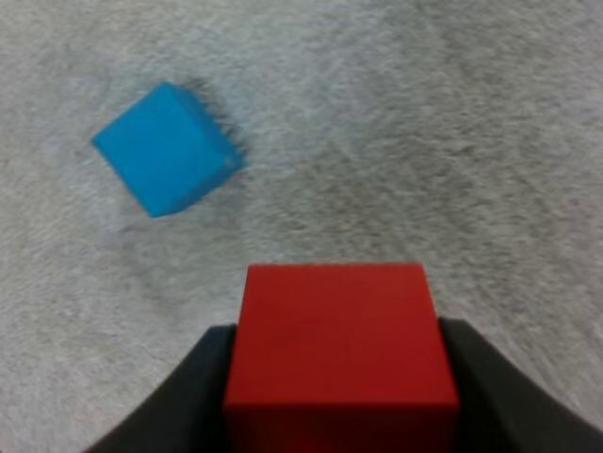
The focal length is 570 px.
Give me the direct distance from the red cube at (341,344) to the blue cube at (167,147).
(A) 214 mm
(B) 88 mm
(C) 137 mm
(C) 137 mm
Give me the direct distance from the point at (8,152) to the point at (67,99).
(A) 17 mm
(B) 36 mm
(B) 36 mm
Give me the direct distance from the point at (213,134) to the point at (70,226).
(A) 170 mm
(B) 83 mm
(B) 83 mm
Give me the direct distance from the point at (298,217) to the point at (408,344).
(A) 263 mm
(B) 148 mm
(B) 148 mm
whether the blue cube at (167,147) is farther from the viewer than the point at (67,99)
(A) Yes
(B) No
(B) No
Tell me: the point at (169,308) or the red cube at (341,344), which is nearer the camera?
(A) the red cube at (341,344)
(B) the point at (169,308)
(A) the red cube at (341,344)
